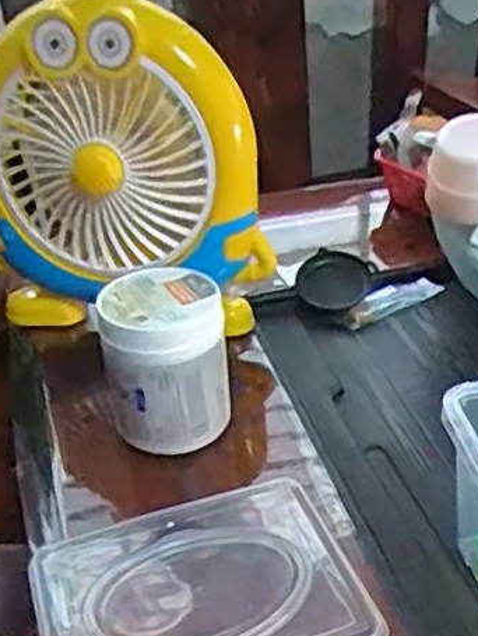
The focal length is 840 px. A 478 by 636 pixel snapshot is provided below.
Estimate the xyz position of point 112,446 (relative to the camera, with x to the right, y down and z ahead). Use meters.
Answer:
(-0.137, 0.140, 0.905)

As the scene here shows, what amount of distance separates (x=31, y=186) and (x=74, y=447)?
0.980 ft

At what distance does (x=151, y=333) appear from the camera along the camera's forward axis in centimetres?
56.3

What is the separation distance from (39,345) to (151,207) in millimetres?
197

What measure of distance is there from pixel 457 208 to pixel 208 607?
1.345 ft

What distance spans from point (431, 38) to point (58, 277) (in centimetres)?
123.0

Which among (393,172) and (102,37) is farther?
(393,172)

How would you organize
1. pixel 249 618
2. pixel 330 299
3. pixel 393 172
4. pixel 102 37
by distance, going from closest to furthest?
1. pixel 249 618
2. pixel 102 37
3. pixel 330 299
4. pixel 393 172

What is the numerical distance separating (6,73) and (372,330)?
0.384m

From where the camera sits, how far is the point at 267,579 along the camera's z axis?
49.9cm

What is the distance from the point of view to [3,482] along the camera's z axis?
97.4cm

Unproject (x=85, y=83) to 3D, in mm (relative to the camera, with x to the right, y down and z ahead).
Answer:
(-115, -175, 661)

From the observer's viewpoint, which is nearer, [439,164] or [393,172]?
[439,164]

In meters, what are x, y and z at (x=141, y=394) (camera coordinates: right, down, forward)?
(-0.066, 0.053, 0.571)

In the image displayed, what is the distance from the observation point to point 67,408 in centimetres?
85.8

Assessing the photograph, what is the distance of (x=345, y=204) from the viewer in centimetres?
107.6

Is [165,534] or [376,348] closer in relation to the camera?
[165,534]

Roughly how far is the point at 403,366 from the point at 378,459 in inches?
5.06

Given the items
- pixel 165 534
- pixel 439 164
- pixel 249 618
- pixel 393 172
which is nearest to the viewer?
pixel 249 618

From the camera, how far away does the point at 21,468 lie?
954 millimetres

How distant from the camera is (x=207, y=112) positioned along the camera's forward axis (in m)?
0.722

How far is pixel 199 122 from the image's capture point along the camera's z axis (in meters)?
0.669

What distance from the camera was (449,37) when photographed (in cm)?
175.6
